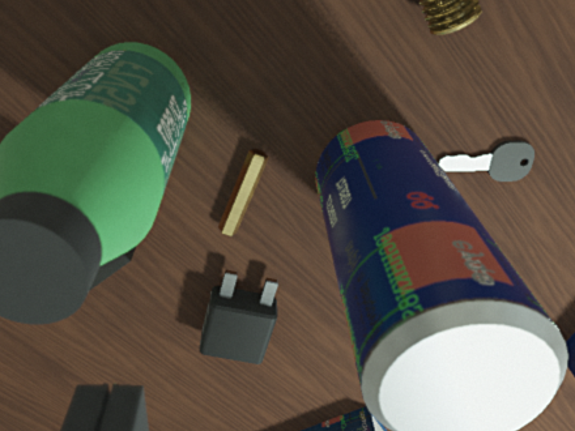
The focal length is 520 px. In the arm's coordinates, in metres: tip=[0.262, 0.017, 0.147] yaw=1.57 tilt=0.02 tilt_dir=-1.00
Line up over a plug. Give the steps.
Plug: pixel (239, 321)
Spot straight below the gripper: (203, 101)
Gap right in the picture: about 0.017 m
Gap up in the picture: about -0.112 m
Picture right, in the arm's axes = (cos(yaw), sin(yaw)) = (cos(1.57), sin(1.57)) = (0.001, 1.000)
Picture up, in the arm's axes = (-sin(yaw), cos(yaw)) = (-1.000, 0.001)
Move = gap right * picture right + gap up * picture up = 0.017 * (0.001, 1.000) + (-0.112) * (-1.000, 0.001) = (0.112, 0.017) m
Target = tip + move = (0.262, 0.017) + (0.112, 0.017) = (0.374, 0.034) m
Length of the move = sqrt(0.112^2 + 0.017^2) = 0.113 m
Lined up before the move (within 0.02 m)? 0.113 >= 0.02, so no
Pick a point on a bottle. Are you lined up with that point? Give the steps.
Bottle: pixel (76, 184)
Spot straight below the gripper: (203, 101)
Gap right in the picture: about -0.022 m
Gap up in the picture: about 0.015 m (as if seen from straight overhead; perspective puts the point's pixel below the landing spot)
Picture right, in the arm's axes = (cos(yaw), sin(yaw)) = (cos(1.57), sin(1.57)) = (0.001, 1.000)
Picture up, in the arm's axes = (-sin(yaw), cos(yaw)) = (-1.000, 0.001)
Move = gap right * picture right + gap up * picture up = -0.022 * (0.001, 1.000) + 0.015 * (-1.000, 0.001) = (-0.015, -0.022) m
Target = tip + move = (0.262, 0.017) + (-0.015, -0.022) = (0.247, -0.005) m
Length of the move = sqrt((-0.015)^2 + (-0.022)^2) = 0.027 m
Lined up (within 0.02 m)? 0.027 >= 0.02, so no
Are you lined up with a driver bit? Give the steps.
Driver bit: pixel (243, 191)
Spot straight below the gripper: (203, 101)
Gap right in the picture: about 0.018 m
Gap up in the picture: about -0.040 m
Picture right, in the arm's axes = (cos(yaw), sin(yaw)) = (cos(1.57), sin(1.57)) = (0.001, 1.000)
Picture up, in the arm's axes = (-sin(yaw), cos(yaw)) = (-1.000, 0.001)
Move = gap right * picture right + gap up * picture up = 0.018 * (0.001, 1.000) + (-0.040) * (-1.000, 0.001) = (0.040, 0.018) m
Target = tip + move = (0.262, 0.017) + (0.040, 0.018) = (0.302, 0.035) m
Length of the move = sqrt(0.040^2 + 0.018^2) = 0.044 m
Lined up (within 0.02 m)? 0.044 >= 0.02, so no
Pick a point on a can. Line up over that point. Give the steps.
Can: pixel (430, 295)
Spot straight below the gripper: (203, 101)
Gap right in the picture: about 0.067 m
Gap up in the picture: about -0.008 m
Picture right, in the arm's axes = (cos(yaw), sin(yaw)) = (cos(1.57), sin(1.57)) = (0.001, 1.000)
Picture up, in the arm's axes = (-sin(yaw), cos(yaw)) = (-1.000, 0.001)
Move = gap right * picture right + gap up * picture up = 0.067 * (0.001, 1.000) + (-0.008) * (-1.000, 0.001) = (0.008, 0.067) m
Target = tip + move = (0.262, 0.017) + (0.008, 0.067) = (0.270, 0.084) m
Length of the move = sqrt(0.008^2 + 0.067^2) = 0.067 m
Lined up before the move (within 0.02 m)? 0.067 >= 0.02, so no
